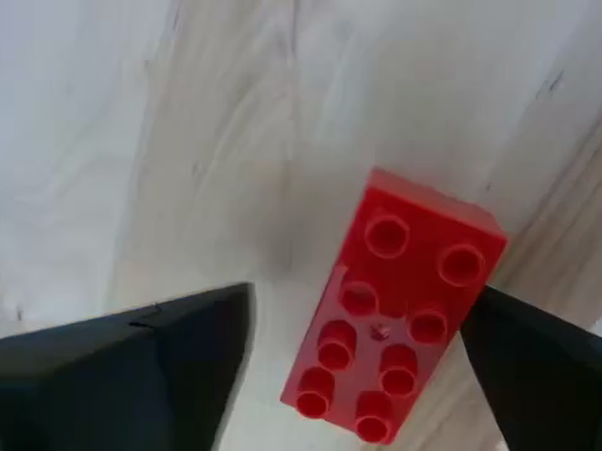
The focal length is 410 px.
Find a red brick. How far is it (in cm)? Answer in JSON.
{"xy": [396, 315], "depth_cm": 9.1}
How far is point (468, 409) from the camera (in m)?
0.115
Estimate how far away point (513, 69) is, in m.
0.087
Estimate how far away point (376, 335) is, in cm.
9.4
